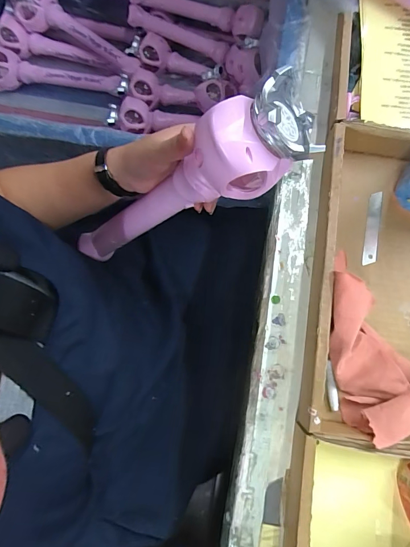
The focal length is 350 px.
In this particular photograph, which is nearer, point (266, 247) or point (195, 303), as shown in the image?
point (266, 247)

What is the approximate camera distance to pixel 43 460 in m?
0.266

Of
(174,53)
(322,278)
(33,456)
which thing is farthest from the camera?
(174,53)

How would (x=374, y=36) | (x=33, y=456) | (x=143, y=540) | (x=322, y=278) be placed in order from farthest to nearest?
(x=143, y=540) > (x=374, y=36) > (x=322, y=278) > (x=33, y=456)

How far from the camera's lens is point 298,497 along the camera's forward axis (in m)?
0.338

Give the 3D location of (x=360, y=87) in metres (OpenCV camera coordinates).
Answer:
(0.202, -0.243, 0.412)

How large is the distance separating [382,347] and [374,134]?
25.2 cm

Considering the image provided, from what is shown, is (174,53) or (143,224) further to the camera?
(174,53)

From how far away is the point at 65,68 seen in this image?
862 mm

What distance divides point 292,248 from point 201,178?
162 millimetres

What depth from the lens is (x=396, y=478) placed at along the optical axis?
0.367 meters

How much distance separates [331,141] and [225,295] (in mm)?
277

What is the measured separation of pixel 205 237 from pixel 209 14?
609mm

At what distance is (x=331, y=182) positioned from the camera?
0.373 meters

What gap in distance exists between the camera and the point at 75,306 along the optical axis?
315 millimetres

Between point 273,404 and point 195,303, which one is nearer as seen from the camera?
point 273,404

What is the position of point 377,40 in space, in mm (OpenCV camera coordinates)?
(226, -307, 407)

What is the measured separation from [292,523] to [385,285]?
26.2 centimetres

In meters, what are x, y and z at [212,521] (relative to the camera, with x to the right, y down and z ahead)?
(0.029, 0.657, 1.026)

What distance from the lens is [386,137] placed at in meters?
0.392

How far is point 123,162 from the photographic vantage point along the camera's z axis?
1.124 feet

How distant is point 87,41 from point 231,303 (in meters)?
0.752

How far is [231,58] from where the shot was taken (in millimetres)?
804
